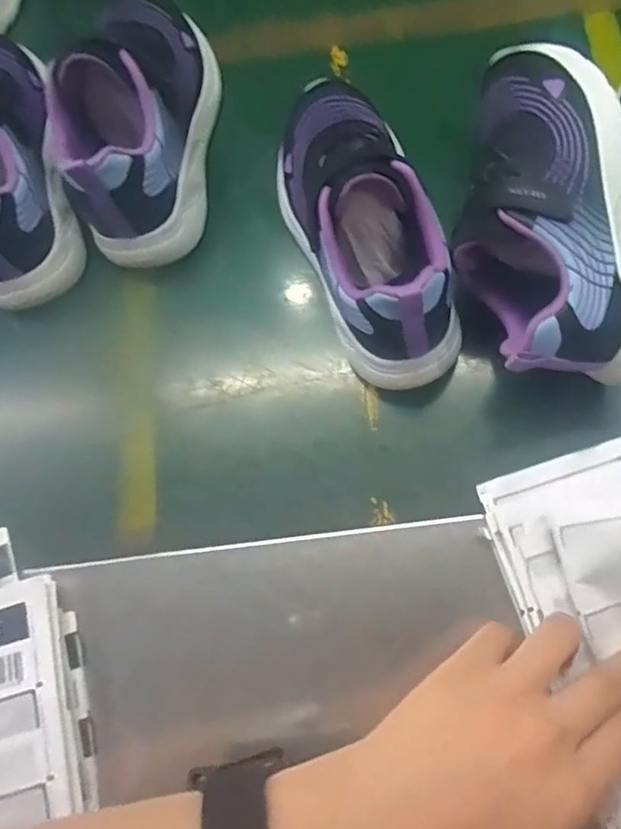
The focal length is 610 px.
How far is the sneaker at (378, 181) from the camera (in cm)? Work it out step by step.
Edge pixels: (305, 87), (438, 379)
Physical span across the view ≈ 19.4 cm
Apparent span = √((438 - 305)² + (379 - 87)²) = 321 px
Distance = focal length × physical span / apparent span = 610 × 19.4 / 321 = 36.9 cm
